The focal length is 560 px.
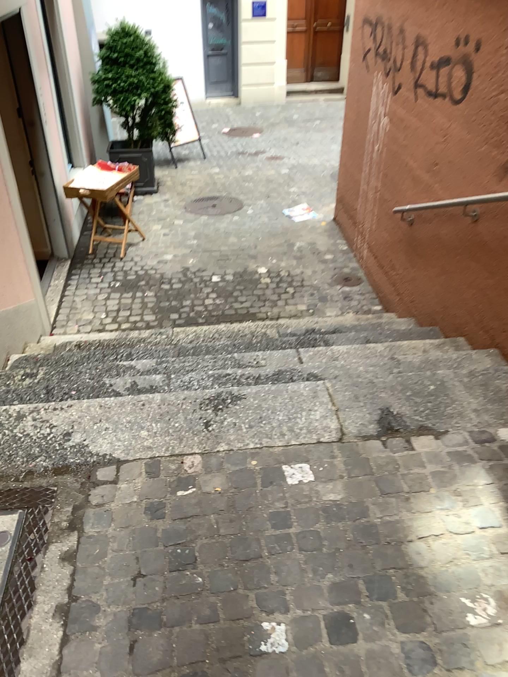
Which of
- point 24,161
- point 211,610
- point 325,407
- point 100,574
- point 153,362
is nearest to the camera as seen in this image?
point 211,610

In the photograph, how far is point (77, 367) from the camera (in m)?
3.27

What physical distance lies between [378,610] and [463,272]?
2247mm

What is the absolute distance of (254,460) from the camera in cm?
216

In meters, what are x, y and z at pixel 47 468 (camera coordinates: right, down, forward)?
(-0.77, 0.52, 2.12)

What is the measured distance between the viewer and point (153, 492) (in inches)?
79.4

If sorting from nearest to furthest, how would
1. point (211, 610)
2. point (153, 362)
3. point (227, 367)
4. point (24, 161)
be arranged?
point (211, 610), point (227, 367), point (153, 362), point (24, 161)

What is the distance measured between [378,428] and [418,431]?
0.52ft

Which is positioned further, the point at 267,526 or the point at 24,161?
the point at 24,161

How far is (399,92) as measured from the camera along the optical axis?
4094mm

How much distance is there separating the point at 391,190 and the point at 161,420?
2945 mm

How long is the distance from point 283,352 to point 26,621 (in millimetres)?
2025

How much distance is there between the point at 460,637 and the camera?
156 cm

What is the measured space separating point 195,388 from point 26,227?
2465 millimetres

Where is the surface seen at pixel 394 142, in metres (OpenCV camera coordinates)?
(1.08, -1.44, 4.29)

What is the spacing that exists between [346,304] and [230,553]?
10.7 feet

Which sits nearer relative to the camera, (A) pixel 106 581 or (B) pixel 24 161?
(A) pixel 106 581

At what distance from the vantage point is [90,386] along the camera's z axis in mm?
2889

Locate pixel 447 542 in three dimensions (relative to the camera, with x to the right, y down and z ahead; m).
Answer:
(0.63, 0.68, 1.81)

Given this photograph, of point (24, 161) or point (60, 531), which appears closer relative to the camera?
point (60, 531)

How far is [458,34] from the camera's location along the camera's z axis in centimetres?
323

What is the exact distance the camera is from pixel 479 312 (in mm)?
3195

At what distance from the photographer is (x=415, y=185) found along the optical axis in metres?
3.96
